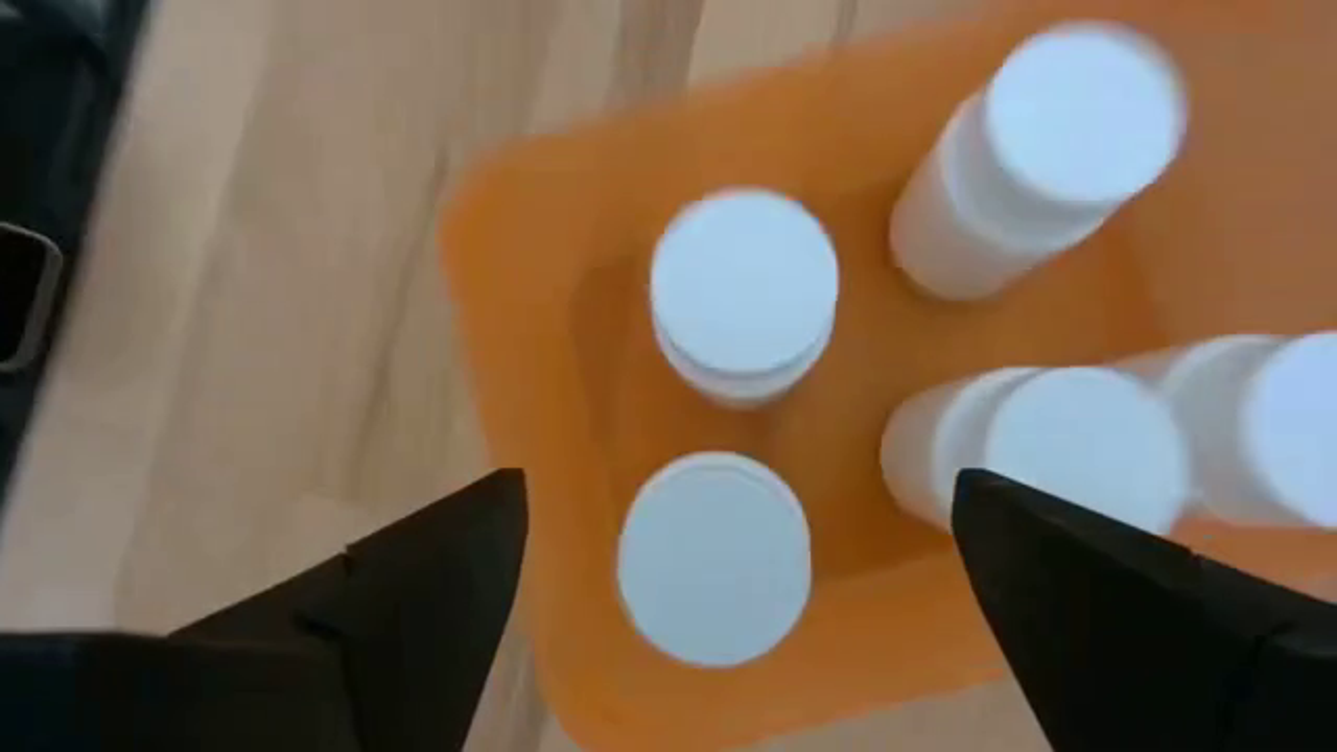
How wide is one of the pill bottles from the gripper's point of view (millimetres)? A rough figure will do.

34 mm.

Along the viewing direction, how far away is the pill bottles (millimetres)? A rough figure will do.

123 mm.

